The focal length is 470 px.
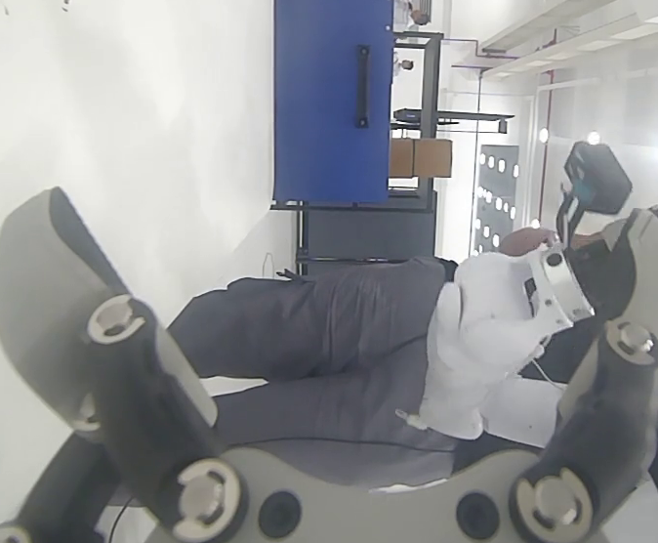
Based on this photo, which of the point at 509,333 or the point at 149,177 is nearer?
the point at 149,177

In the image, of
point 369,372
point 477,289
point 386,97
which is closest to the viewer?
point 477,289

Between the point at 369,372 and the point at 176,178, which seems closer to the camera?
the point at 176,178

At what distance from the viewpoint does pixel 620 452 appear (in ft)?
0.223

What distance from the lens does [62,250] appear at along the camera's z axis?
3.88 inches

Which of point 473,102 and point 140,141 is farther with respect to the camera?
point 473,102

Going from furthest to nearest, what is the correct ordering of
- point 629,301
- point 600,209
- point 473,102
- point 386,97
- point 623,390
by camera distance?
1. point 473,102
2. point 386,97
3. point 600,209
4. point 629,301
5. point 623,390

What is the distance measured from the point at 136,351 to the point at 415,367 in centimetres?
91.7

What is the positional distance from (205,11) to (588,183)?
1.167ft

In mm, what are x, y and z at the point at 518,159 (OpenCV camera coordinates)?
(2780, -1608, 6477)

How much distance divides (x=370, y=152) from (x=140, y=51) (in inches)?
21.45

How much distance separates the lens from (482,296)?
457 mm

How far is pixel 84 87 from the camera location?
9.14 inches

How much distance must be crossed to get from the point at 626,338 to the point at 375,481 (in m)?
0.928

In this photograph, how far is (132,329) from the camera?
8.9 cm

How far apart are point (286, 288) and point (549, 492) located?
1031 millimetres

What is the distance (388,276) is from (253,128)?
21.97 inches

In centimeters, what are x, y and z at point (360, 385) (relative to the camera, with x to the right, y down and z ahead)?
(6.6, 22.6, 98.6)

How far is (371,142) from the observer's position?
0.787 metres

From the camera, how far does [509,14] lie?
19.151 feet

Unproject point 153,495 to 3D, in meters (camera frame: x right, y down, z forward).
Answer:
(-0.024, 0.030, 0.071)

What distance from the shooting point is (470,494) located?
6.7 centimetres

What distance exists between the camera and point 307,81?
0.725 m
